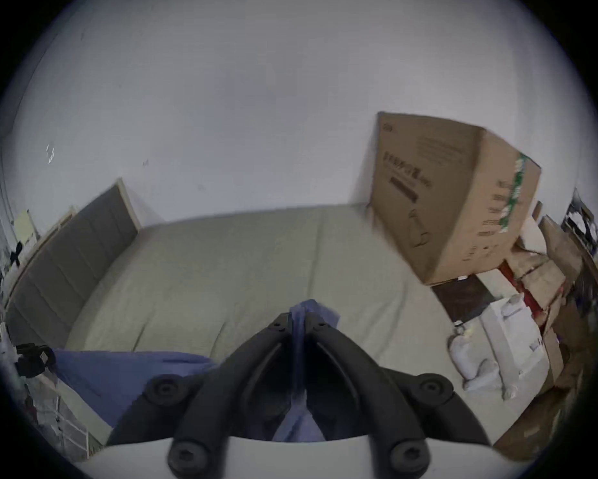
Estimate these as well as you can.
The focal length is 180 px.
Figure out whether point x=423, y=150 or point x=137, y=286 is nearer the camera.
Weighing point x=137, y=286 against point x=423, y=150 for camera distance, the nearer is point x=423, y=150.
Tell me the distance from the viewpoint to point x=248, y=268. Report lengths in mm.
The camera's distance to point x=248, y=268 comes out to 615 millimetres.
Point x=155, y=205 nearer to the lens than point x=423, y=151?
Nope
